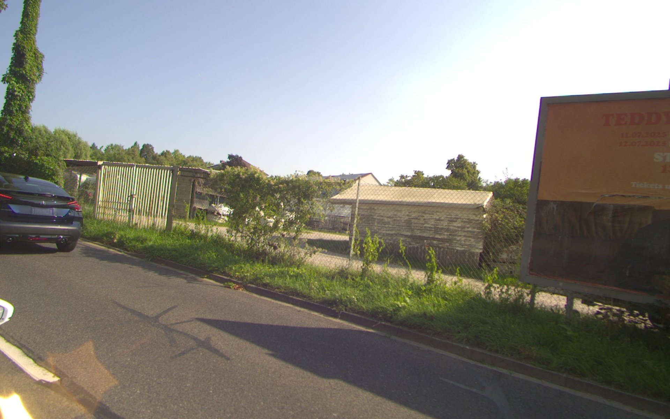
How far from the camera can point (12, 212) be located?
6.14 meters

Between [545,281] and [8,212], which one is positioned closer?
[545,281]

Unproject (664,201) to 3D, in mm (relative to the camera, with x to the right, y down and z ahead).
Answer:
(4330, -224, 4540)

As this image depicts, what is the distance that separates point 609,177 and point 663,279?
1.44 meters

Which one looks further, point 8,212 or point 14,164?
point 14,164

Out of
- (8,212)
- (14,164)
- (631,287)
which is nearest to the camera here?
(631,287)

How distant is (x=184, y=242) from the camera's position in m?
8.80

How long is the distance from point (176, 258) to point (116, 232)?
313cm

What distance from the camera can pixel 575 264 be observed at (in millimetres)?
4961

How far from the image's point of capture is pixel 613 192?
4825 millimetres

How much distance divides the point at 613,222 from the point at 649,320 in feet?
4.18

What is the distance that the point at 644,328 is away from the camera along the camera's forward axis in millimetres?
4591

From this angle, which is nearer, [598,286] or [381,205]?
[598,286]

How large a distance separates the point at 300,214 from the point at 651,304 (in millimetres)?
5870

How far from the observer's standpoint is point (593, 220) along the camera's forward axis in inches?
193

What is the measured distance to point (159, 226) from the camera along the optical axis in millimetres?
10085

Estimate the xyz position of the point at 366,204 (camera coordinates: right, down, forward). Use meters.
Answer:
(1.20, -0.57, 13.82)

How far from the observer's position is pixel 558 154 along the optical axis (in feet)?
17.0

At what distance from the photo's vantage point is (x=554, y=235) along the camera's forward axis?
16.7ft

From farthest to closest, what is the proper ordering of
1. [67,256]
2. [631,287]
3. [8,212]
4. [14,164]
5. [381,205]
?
[14,164] > [381,205] > [67,256] > [8,212] > [631,287]

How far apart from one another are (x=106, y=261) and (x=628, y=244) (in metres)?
9.35

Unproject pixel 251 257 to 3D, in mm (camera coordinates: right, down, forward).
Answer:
(-1959, 856, 7915)

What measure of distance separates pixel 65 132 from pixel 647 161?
7717 cm
